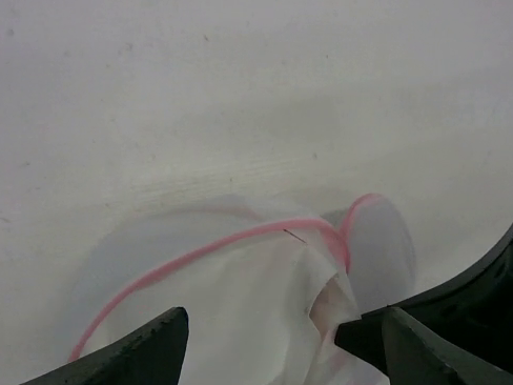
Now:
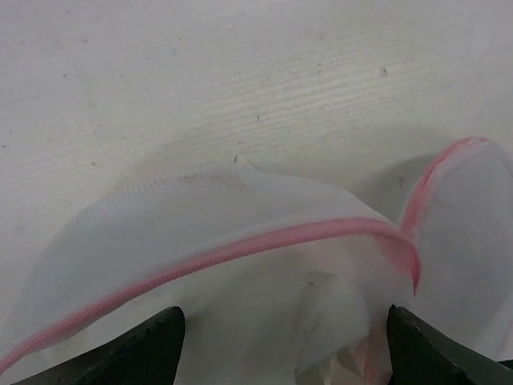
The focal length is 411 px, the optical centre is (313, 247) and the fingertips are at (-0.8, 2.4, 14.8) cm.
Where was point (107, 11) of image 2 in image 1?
[130, 102]
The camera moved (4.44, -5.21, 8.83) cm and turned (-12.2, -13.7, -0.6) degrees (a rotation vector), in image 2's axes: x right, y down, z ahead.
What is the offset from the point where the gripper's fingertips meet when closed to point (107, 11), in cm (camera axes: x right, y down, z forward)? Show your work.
Match in image 1: (130, 102)
Lens distortion: small
With the camera's turn undone = (130, 102) rotated by (12.2, 13.7, 0.6) degrees = (228, 8)
Shift in x = 228 - 107 = 121 px
Pixels from centre = 228 - 313 = -85 px
Depth = (focal length * move right - pixels from centre * move ahead) / shift = (411 * 4.44 - (-85) * 8.83) / 121 = (1824.84 - (-750.55)) / 121 = 2575.39 / 121 = 21.3 cm
Right of the camera ~ -10.9 cm
Down from the camera ~ -12.5 cm
Offset = (right, down, depth) - fingertips = (-10.9, -12.5, 21.3) - (-0.8, 2.4, 14.8) = (-10.1, -14.9, 6.5) cm
Is that point where the fingertips would close? no
